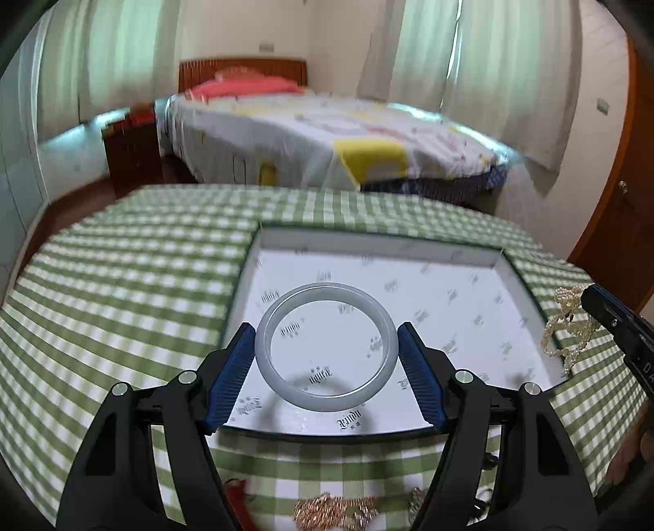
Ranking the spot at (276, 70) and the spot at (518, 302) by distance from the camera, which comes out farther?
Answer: the spot at (276, 70)
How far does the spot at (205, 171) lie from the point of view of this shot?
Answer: 100.5cm
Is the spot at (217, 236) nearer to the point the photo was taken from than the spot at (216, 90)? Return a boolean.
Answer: true
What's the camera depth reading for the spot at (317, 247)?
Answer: 28.8cm
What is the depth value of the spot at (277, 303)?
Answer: 13.2cm
